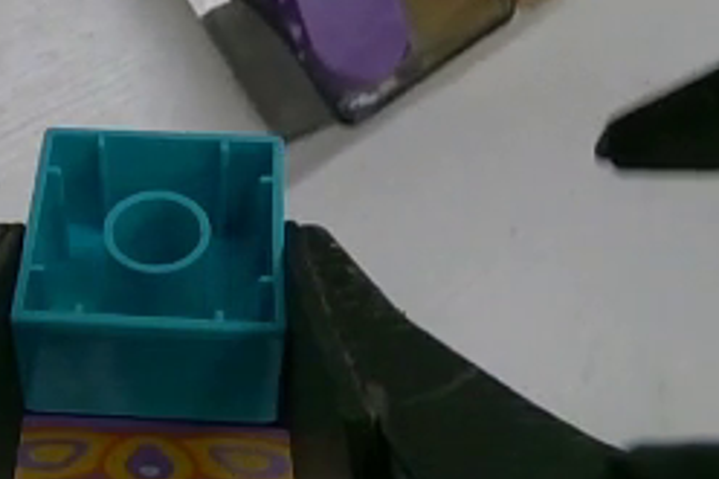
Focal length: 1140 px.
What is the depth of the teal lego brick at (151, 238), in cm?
14.2
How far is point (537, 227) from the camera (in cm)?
44.5
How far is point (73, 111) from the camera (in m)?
0.400
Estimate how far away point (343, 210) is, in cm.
42.2
